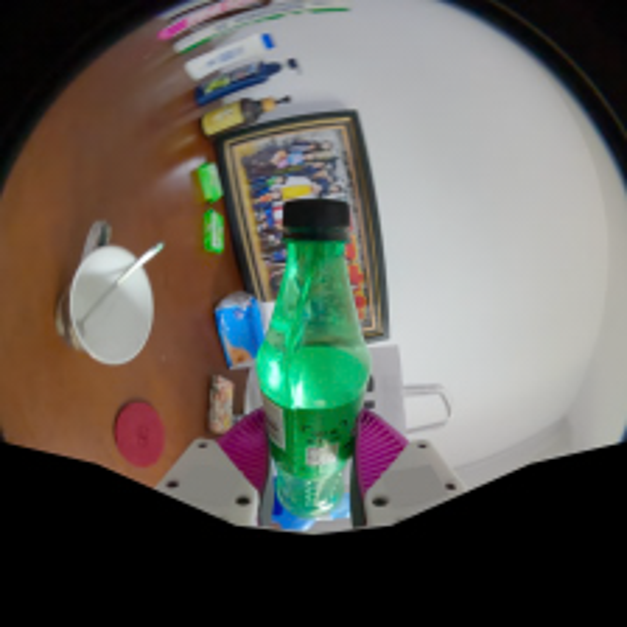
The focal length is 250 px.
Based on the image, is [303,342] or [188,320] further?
[188,320]

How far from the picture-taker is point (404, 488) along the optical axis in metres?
0.07

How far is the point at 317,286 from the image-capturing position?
92mm

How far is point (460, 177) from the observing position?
507mm

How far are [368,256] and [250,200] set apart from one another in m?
0.32

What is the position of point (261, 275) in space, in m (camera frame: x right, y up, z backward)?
(-0.130, 0.092, -0.598)

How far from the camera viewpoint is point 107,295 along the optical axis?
17.0 cm

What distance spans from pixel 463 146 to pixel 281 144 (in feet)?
1.65

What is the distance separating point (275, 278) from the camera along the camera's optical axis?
1.976 feet

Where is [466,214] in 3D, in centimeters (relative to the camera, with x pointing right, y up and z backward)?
(42.6, 27.6, -54.7)

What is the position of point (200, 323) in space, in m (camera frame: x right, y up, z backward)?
(-0.205, -0.019, -0.409)

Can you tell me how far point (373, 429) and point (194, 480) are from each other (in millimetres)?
89

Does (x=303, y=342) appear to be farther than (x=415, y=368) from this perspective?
No

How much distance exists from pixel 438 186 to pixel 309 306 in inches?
25.35

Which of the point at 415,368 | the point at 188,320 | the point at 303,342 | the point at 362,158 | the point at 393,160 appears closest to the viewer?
the point at 303,342

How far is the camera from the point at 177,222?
0.35m

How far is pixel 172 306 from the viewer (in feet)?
1.10

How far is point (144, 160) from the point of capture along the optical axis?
0.25 m

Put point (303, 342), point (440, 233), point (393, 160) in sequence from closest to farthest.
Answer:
point (303, 342) → point (393, 160) → point (440, 233)

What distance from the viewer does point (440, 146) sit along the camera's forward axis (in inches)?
18.83

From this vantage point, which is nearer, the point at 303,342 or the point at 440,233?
the point at 303,342

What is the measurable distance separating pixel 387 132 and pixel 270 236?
0.42m

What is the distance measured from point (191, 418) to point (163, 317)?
0.17 m
